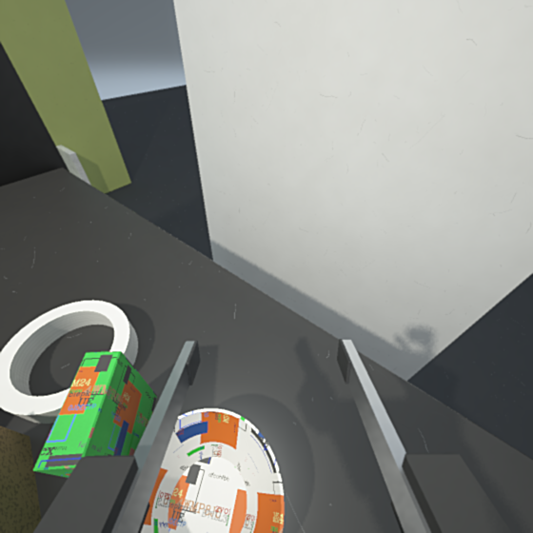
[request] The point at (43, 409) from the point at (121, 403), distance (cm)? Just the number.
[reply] 8.0
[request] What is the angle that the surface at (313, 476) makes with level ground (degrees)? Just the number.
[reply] 0
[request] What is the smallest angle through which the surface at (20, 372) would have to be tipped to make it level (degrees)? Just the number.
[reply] 90
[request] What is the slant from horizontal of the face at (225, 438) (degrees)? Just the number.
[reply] 63
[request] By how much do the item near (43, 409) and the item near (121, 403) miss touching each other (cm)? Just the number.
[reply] 1.6
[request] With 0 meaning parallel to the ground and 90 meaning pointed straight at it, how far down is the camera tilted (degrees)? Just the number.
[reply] 46
